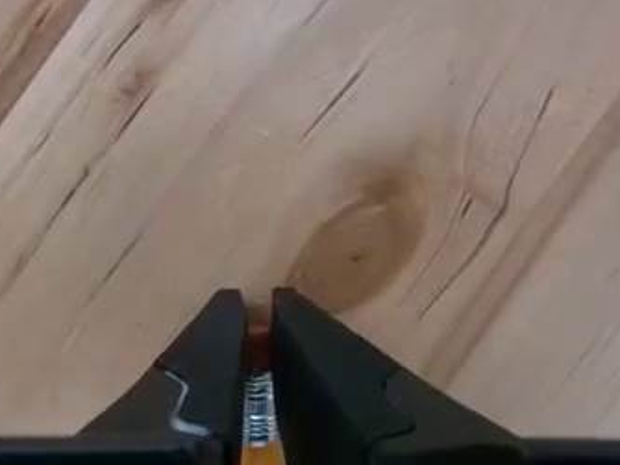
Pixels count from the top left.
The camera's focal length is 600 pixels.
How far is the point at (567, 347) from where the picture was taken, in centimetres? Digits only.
12.5
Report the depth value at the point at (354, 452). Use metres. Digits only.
0.064
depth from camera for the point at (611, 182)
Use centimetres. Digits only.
12.2
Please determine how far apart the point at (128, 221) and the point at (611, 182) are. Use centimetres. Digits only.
9.1
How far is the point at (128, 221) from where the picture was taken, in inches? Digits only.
4.1
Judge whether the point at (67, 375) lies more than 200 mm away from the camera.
No.
